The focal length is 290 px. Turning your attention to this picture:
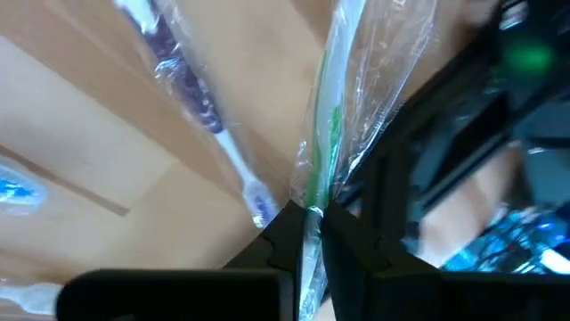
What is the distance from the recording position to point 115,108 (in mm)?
123

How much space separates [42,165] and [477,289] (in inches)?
6.22

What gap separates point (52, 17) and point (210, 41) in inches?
2.17

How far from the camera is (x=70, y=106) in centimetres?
11.8

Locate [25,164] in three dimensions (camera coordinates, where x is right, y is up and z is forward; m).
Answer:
(-0.110, -0.001, 0.122)

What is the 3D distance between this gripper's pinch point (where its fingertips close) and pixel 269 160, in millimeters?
59

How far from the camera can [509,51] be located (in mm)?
148

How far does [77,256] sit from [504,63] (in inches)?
9.75

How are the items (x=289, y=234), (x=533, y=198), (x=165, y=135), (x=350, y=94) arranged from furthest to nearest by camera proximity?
(x=533, y=198), (x=350, y=94), (x=165, y=135), (x=289, y=234)

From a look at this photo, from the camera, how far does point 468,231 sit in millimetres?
266

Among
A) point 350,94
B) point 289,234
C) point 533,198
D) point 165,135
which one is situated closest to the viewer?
point 289,234

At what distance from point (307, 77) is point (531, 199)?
231 millimetres

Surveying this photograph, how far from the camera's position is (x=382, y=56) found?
15.4 cm

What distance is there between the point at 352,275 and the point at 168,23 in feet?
0.371

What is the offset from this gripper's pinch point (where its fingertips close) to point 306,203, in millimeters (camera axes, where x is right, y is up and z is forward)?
(-3, 4, -9)

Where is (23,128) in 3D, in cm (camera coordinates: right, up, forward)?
(-10.6, 1.3, 11.6)

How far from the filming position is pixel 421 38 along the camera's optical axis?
6.14 inches

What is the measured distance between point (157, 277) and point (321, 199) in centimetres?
7.4

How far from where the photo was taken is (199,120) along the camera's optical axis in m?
0.138

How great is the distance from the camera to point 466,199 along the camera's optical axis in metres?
0.235

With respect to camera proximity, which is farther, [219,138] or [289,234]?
[219,138]

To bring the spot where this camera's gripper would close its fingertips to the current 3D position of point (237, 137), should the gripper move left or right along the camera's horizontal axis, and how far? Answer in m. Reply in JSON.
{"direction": "left", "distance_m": 0.035}

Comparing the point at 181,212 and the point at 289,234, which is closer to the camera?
the point at 289,234

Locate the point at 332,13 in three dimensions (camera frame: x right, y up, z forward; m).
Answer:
(0.022, 0.069, 0.134)

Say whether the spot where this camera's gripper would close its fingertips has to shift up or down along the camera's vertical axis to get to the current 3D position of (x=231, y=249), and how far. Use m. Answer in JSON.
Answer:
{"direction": "down", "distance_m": 0.037}

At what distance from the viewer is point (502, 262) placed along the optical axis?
28.4cm
